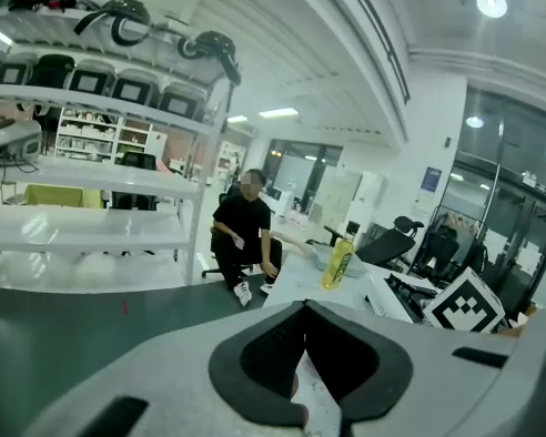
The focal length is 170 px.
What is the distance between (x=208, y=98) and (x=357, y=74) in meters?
1.545

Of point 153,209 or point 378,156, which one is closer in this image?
point 153,209

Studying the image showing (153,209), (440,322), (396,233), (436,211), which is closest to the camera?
(440,322)

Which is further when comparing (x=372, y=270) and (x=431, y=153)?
(x=431, y=153)

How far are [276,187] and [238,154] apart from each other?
1.719m

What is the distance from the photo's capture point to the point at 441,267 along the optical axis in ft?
5.483

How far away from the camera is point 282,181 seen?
5.486 metres

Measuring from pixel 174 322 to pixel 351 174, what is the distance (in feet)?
11.448

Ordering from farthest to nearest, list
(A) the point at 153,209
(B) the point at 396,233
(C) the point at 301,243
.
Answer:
(A) the point at 153,209
(B) the point at 396,233
(C) the point at 301,243

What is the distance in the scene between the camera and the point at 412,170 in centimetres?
250.1

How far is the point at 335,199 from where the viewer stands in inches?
131.38

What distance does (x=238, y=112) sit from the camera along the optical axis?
431.5 cm

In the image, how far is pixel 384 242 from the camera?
125.4 cm

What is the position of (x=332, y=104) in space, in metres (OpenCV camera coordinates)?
(1.050, -2.166, 2.679)

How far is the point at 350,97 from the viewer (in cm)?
220.1

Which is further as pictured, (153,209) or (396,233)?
(153,209)

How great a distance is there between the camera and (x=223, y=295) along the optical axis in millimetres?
1292

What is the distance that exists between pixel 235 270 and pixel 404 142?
12.296 ft

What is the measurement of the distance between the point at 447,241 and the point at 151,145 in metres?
7.265

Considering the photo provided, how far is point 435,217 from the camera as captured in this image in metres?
2.167

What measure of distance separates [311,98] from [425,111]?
7.904 feet

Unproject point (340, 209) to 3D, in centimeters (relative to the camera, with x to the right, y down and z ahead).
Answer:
(136.4, -19.7, 324.0)

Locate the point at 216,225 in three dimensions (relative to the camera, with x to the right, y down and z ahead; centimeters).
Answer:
(-52.3, 6.6, 155.8)
